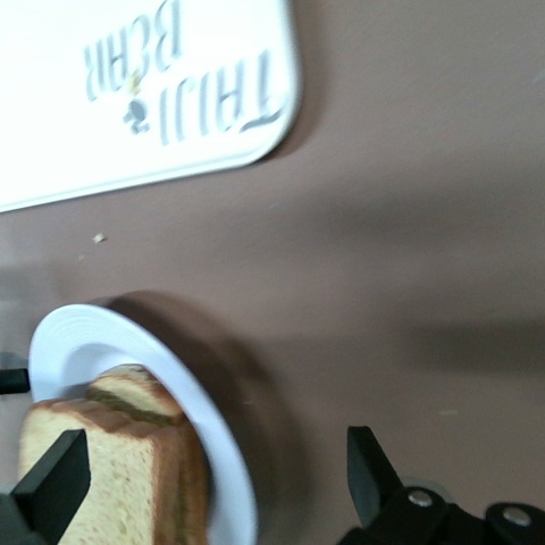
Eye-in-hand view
<question>Does the end effector need a leftward or rightward shift to align with the plate at column 72, row 334?</question>
<answer>left</answer>
<question>How much does the wrist need to advance for the fingertips to be even with the plate at column 72, row 334?</question>
<answer>0.143 m</answer>
